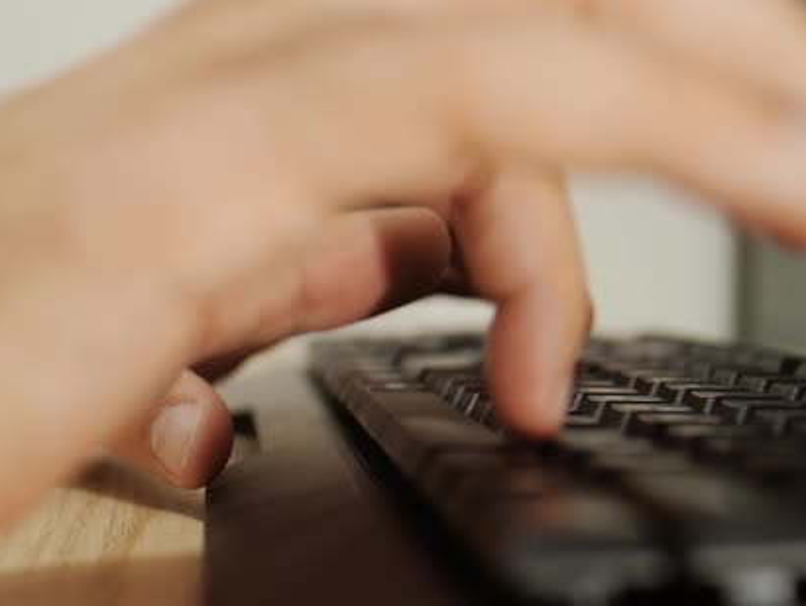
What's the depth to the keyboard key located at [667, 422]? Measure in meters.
Approximately 0.255m
